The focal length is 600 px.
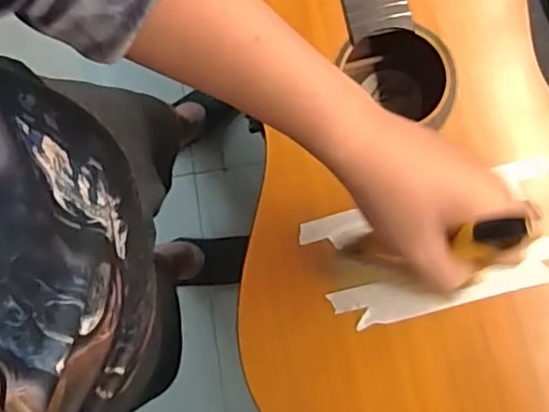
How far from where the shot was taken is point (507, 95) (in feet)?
1.817

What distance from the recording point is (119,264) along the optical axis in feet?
1.336

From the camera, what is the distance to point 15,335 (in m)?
0.310

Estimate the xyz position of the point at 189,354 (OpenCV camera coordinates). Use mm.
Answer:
(-189, 326, 1433)

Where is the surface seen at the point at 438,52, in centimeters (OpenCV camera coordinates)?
(16.2, -15.2, 56.7)

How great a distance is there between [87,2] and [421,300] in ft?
1.222

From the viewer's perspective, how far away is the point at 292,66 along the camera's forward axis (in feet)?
1.209

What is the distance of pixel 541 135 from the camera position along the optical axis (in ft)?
1.794

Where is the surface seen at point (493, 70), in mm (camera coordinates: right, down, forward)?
(211, -132, 556)

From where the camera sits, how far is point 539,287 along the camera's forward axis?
53.9 cm

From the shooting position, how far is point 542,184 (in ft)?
1.769

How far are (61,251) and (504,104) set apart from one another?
41.4 cm

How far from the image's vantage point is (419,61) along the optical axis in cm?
64.8

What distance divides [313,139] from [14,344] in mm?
198

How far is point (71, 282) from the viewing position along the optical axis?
0.350 metres

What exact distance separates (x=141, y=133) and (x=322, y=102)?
0.443m
